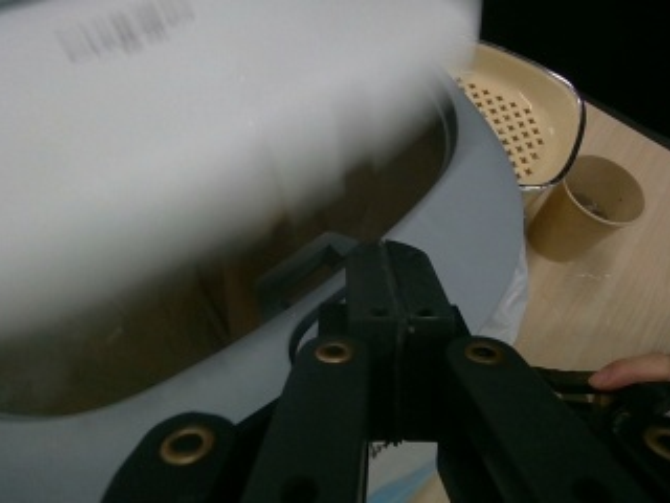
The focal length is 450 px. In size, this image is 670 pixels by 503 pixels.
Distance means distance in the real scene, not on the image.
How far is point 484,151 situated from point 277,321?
0.281 feet

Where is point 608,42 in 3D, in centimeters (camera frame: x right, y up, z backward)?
(59.0, 45.0, -96.6)

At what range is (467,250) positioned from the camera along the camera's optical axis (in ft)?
0.41

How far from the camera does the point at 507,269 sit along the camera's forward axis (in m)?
0.13

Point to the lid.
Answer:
(155, 135)

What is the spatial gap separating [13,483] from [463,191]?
0.12m

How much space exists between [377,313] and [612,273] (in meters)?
0.43

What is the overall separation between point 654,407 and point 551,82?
0.25m

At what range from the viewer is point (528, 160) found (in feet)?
1.14

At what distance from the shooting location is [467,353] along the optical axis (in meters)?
0.07

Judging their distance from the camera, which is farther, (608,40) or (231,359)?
(608,40)

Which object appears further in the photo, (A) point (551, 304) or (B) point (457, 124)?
(A) point (551, 304)

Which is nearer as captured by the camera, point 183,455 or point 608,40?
point 183,455

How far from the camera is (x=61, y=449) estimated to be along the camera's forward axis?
89mm

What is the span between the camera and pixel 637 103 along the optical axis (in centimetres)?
105.3

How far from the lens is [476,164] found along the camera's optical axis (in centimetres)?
13.6

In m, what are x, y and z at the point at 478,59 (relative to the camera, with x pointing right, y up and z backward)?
(0.121, 0.161, -0.378)

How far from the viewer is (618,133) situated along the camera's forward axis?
0.53 meters
